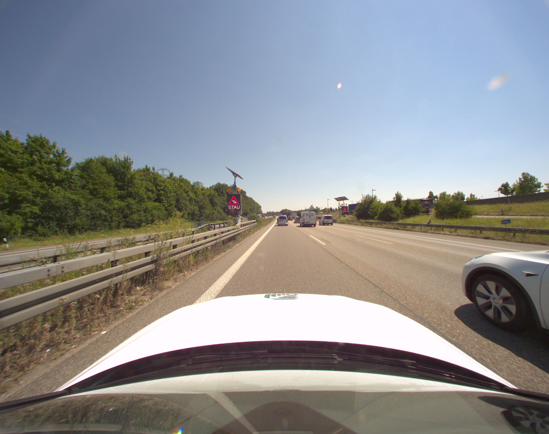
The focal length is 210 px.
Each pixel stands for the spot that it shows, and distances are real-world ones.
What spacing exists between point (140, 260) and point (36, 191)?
30.4m

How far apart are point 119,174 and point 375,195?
50.0m

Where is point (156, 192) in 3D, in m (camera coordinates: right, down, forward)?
(-27.05, -5.15, 45.65)

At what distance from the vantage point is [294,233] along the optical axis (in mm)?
19296

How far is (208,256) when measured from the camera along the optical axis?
7.58m

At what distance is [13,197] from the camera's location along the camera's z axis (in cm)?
2150

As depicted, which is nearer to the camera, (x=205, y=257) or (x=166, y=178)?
(x=205, y=257)

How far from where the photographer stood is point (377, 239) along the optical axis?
13553 mm

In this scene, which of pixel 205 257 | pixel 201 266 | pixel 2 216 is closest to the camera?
pixel 201 266

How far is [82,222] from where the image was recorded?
90.2ft

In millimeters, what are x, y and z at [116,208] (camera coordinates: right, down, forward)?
(-25991, -1120, 32960)

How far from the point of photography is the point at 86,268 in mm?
3379

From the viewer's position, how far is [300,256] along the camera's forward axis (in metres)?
7.92

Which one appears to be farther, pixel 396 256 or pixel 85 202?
pixel 85 202

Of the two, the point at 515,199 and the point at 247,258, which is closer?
the point at 247,258

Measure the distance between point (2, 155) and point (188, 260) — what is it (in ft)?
111

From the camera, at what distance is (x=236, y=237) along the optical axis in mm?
14042

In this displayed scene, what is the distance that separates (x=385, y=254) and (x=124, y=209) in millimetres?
40074

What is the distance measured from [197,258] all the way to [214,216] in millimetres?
75038

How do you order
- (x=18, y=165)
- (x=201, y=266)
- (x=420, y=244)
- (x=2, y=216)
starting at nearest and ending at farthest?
(x=201, y=266) → (x=420, y=244) → (x=2, y=216) → (x=18, y=165)

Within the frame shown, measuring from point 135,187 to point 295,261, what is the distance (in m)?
41.2

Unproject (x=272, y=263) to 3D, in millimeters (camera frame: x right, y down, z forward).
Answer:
(-188, 1593, 7027)

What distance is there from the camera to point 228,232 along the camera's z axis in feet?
38.5
